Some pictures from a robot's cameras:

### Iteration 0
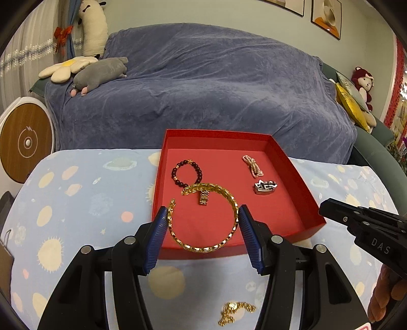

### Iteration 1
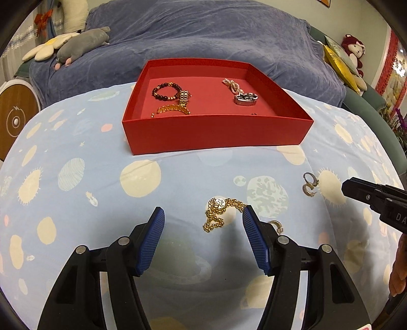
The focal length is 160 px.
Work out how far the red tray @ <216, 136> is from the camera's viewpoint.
Depth: 17.1 cm.
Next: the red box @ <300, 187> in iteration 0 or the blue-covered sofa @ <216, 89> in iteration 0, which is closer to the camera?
It's the red box.
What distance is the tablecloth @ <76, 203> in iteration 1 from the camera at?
Its depth is about 12.6 cm.
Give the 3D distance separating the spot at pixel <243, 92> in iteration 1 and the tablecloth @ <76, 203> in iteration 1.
That's roughly 33.4 cm.
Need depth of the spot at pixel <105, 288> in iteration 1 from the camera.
Depth: 8.5 cm.
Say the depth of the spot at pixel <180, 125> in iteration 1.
Close to 15.0 cm.
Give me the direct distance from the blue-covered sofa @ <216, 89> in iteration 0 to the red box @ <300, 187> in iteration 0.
Somewhere around 68.5 cm.
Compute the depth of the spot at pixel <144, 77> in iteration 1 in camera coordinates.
About 23.7 cm.
